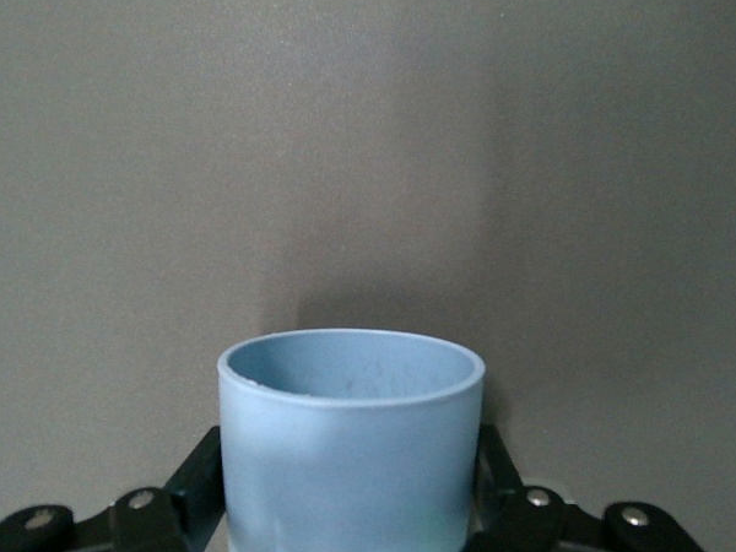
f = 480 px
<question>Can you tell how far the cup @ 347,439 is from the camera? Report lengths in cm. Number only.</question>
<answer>10.5</answer>
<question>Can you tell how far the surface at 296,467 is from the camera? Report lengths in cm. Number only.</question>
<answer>10.7</answer>
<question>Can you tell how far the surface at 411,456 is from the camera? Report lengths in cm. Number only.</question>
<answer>10.9</answer>
